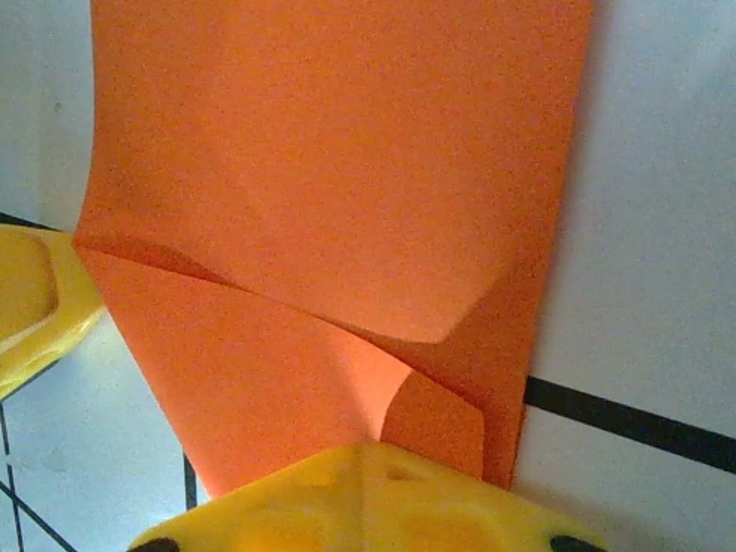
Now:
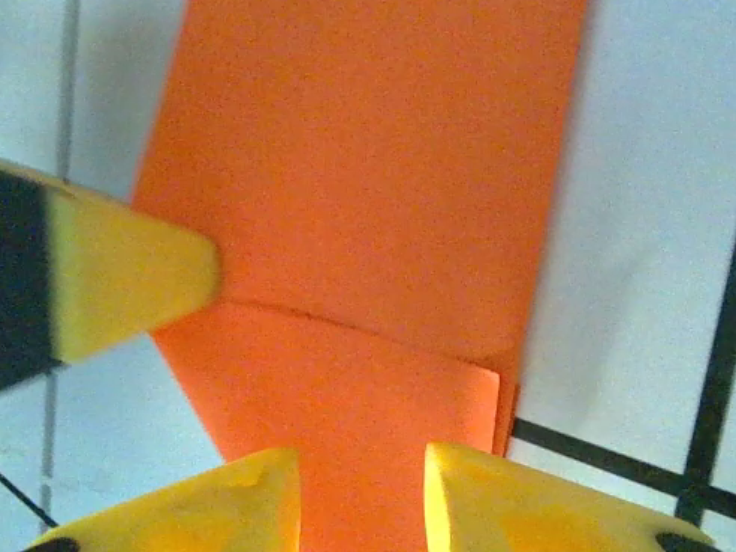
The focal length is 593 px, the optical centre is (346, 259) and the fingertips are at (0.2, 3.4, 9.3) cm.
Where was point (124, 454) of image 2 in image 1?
[72, 432]
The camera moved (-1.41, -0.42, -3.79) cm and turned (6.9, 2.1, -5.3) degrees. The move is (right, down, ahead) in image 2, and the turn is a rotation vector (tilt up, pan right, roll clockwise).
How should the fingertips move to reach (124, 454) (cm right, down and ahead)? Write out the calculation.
Same point in image 1: (72, 432)
Lens distortion: small
Without the rotation = (72, 432) rotated by (-6.9, -2.1, 5.3) degrees = (14, 487)
Parallax in x = 14 − 124 = -110 px
Pixels from centre = 14 − 346 = -332 px
Depth = (focal length × move right − pixels from centre × move ahead) / parallax = (593 × (-1.41) − (-332) × (-3.79)) / (-110) = (-836.13 − 1258.28) / (-110) = -2094.41 / (-110) = 19.0 cm
Right of the camera = (x − centre x) × depth / focal length = (124 − 346) × 19.0 / 593 = -7.1 cm
Down from the camera = (y − centre y) × depth / focal length = (454 − 259) × 19.0 / 593 = 6.2 cm
Offset = (right, down, depth) − fingertips = (-7.1, 6.2, 19.0) − (0.2, 3.4, 9.3) = (-7.3, 2.8, 9.7) cm
Is that point where the fingertips would close? no
